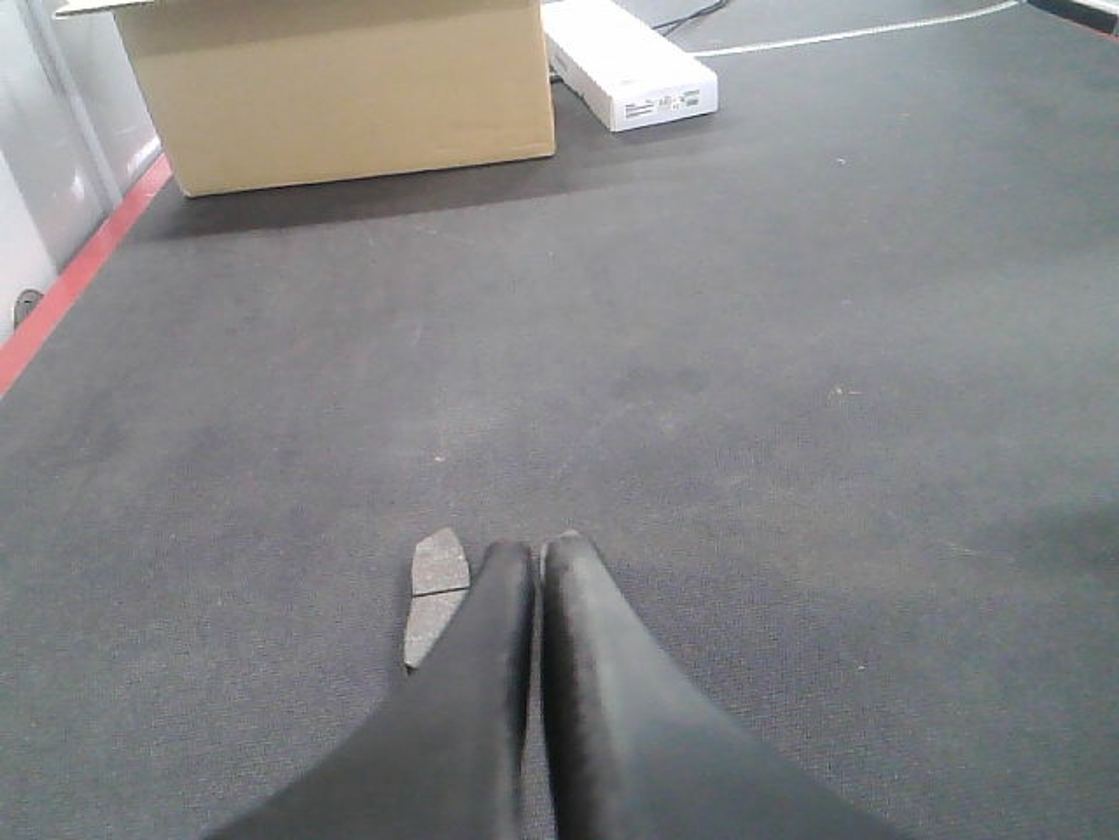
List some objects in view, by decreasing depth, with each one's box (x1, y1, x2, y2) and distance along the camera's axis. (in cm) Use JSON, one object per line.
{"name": "white power strip", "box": [542, 0, 719, 131], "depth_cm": 110.8}
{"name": "brown cardboard box", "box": [56, 0, 554, 196], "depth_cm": 97.5}
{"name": "gray stone", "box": [411, 528, 470, 597], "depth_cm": 48.9}

